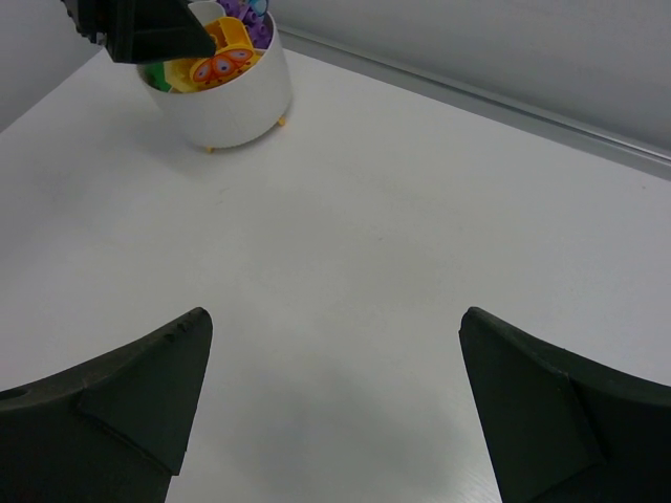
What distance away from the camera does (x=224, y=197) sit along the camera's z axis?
440 mm

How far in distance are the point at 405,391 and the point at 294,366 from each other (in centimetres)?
9.3

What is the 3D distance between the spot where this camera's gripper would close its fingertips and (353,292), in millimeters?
221

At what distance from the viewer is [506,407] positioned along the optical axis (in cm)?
10.9

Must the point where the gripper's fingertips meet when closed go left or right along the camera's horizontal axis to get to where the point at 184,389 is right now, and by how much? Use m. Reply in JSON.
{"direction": "left", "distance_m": 0.043}

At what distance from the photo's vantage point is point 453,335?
0.338 m

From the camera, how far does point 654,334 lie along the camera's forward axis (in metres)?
0.317

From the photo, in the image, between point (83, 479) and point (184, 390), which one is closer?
point (83, 479)

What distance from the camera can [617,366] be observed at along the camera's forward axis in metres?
0.310

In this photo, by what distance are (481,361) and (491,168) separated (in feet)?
1.071

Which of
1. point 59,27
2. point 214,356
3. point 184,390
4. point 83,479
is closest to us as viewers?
point 83,479

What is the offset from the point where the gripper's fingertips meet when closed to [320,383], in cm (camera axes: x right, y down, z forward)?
(-1.1, 8.2, 18.7)

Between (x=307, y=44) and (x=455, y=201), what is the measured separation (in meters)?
0.334

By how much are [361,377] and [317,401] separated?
0.040m

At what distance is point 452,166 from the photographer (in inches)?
16.47

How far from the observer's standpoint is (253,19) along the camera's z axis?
0.395m

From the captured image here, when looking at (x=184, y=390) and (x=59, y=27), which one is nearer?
(x=184, y=390)

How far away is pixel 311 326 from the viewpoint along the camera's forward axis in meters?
0.359

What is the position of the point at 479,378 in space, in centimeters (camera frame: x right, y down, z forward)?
(4.5, 3.9, 12.9)

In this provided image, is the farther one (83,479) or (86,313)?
(86,313)

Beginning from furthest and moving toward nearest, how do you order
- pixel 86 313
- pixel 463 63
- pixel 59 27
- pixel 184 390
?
pixel 59 27 → pixel 463 63 → pixel 86 313 → pixel 184 390

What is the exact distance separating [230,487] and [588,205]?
1.272 ft

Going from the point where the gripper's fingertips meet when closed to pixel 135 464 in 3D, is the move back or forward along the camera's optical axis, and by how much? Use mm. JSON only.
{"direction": "back", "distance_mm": 55}

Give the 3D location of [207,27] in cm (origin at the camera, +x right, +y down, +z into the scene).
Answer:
(-11.3, -19.9, 36.3)

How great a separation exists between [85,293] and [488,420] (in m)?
0.411

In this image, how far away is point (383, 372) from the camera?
0.332 metres

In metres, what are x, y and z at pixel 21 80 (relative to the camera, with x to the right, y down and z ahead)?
(-0.475, -0.262, 0.624)
